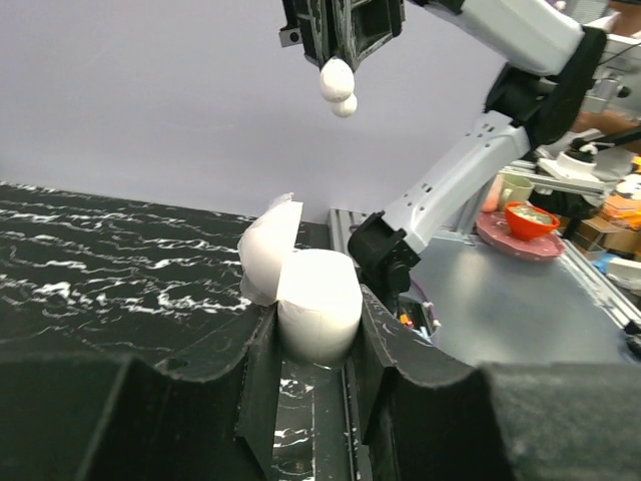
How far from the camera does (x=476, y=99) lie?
2.422ft

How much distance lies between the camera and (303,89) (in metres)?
0.710

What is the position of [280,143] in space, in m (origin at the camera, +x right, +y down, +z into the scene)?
(-0.080, -0.196, 0.763)

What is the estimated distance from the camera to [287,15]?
24.4 cm

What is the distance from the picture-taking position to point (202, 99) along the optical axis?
711 millimetres

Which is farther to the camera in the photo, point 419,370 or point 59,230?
point 59,230

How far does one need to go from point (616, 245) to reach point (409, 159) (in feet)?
8.564

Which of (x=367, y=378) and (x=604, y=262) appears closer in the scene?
(x=367, y=378)

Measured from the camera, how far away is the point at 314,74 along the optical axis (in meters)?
0.697

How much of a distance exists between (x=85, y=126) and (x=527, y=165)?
1299mm

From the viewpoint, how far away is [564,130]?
0.461 meters

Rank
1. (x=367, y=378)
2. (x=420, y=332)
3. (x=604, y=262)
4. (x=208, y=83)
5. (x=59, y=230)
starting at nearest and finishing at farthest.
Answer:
1. (x=367, y=378)
2. (x=420, y=332)
3. (x=59, y=230)
4. (x=208, y=83)
5. (x=604, y=262)

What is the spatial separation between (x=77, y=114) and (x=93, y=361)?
84.2 centimetres

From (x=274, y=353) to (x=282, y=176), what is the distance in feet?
2.309

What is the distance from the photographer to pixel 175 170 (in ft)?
2.564

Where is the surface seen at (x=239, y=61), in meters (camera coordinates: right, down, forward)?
(-0.143, -0.319, 0.679)

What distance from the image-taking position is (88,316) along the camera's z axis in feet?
1.607

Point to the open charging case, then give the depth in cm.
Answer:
(318, 301), 10.2 cm
